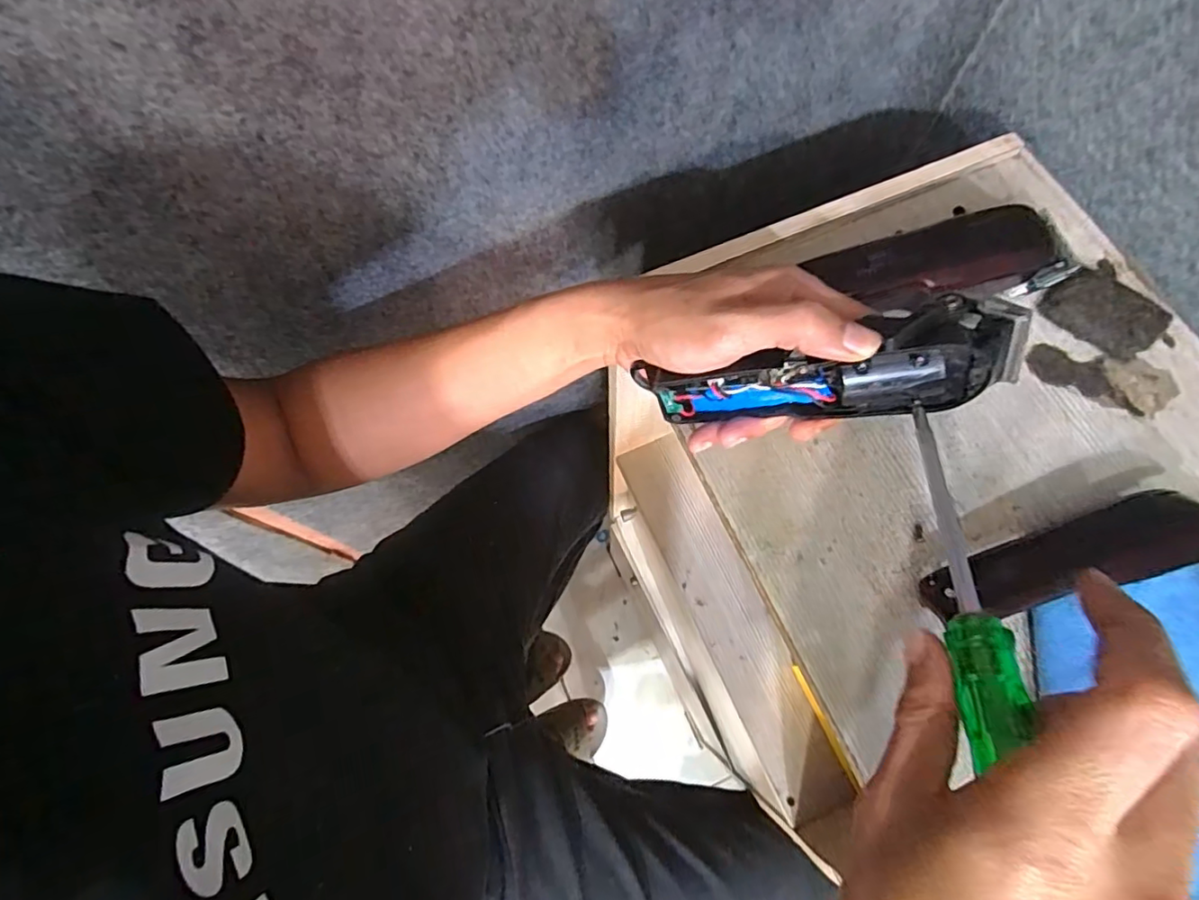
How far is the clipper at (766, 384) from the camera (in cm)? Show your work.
Edges: (662, 413), (1030, 330)
Real size ≈ 18.6 cm
Size in the image = √((1030 − 662)² + (413 − 330)²) = 377 px
Focal length ≈ 580 px
Depth = focal length × real size / size in the image = 580 × 18.6 / 377 = 28.6 cm
